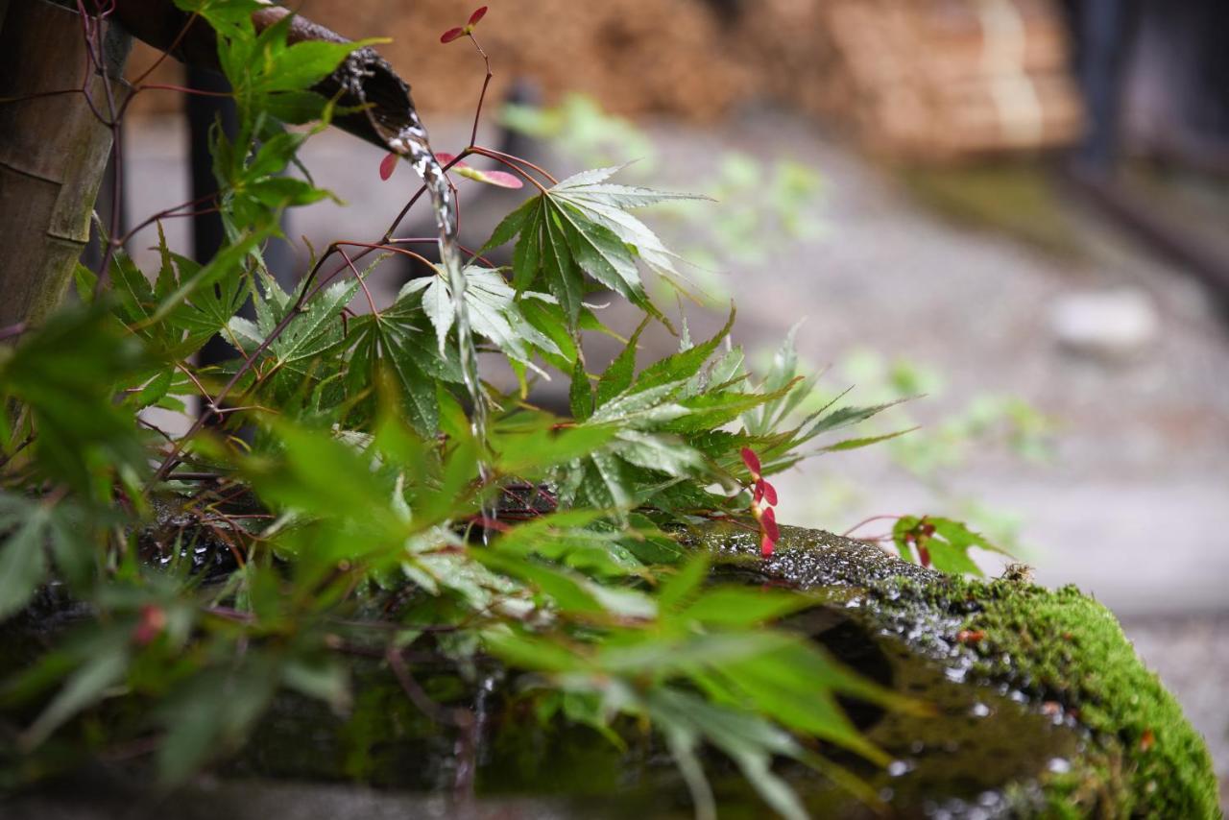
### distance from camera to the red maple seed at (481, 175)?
57.2 centimeters

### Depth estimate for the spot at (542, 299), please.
58.2 centimeters

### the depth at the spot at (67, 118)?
56.6 centimeters

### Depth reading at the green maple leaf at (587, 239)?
57.5 centimeters

